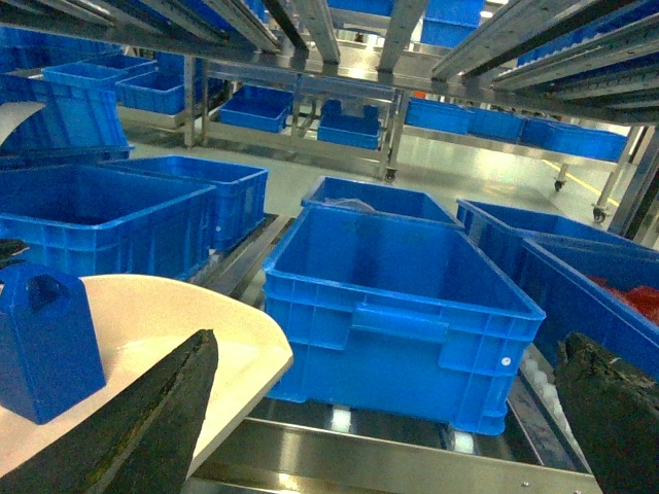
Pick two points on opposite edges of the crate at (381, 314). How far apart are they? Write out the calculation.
Real size ≈ 29.0 cm
Edges: (264, 295), (530, 340)
Size in the image = √((530 − 264)² + (340 − 295)²) = 270 px
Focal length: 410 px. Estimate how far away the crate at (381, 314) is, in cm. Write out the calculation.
Distance from the camera = focal length × real size / size in the image = 410 × 29.0 / 270 = 44.0 cm
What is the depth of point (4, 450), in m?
0.233
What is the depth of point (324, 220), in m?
0.871
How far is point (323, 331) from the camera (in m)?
0.457
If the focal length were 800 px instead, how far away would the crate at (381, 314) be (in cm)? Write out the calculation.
Distance from the camera = focal length × real size / size in the image = 800 × 29.0 / 270 = 85.9 cm
